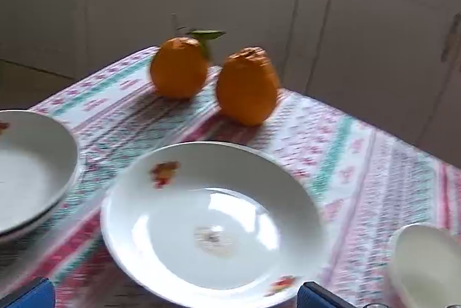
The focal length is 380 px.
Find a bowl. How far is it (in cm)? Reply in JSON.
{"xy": [435, 272], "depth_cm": 27.4}
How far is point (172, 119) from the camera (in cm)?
45.2
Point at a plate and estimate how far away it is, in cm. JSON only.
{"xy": [211, 226], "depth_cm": 33.1}
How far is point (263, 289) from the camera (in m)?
0.27
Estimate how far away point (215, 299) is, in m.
0.27
